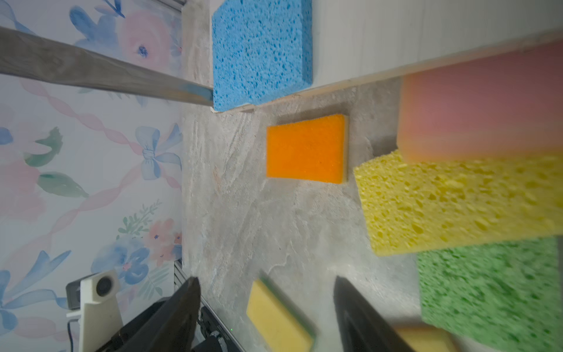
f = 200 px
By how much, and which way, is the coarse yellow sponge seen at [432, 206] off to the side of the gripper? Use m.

0.119 right

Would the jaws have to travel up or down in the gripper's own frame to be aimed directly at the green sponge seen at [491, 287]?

down

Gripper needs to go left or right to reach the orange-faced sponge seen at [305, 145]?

right

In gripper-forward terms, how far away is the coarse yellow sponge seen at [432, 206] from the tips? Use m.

0.052

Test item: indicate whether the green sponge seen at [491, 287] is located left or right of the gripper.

right

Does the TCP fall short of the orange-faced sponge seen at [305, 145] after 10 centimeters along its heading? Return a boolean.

True

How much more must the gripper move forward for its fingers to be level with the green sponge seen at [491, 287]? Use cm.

2.7

